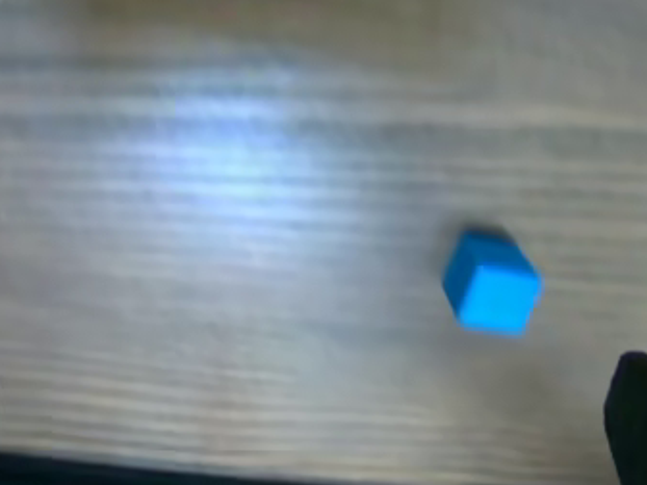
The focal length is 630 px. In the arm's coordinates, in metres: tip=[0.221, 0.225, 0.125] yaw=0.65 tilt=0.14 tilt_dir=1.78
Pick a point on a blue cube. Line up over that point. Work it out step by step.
Blue cube: pixel (493, 283)
Spot straight below the gripper: (279, 131)
Gap right in the picture ≈ 0.080 m
Gap up in the picture ≈ -0.051 m
Picture right, in the arm's axes = (cos(yaw), sin(yaw)) = (cos(0.65), sin(0.65)) = (0.796, 0.605)
Picture up, in the arm's axes = (-sin(yaw), cos(yaw)) = (-0.605, 0.796)
Move = gap right · picture right + gap up · picture up = 0.080 · (0.796, 0.605) + (-0.051) · (-0.605, 0.796) = (0.095, 0.008) m
Goal = tip + move = (0.221, 0.225) + (0.095, 0.008) = (0.316, 0.233) m
Distance to move = √(0.095² + 0.008²) = 0.095 m
Lined up to begin with (within 0.02 m)? 0.095 ≥ 0.02, so no
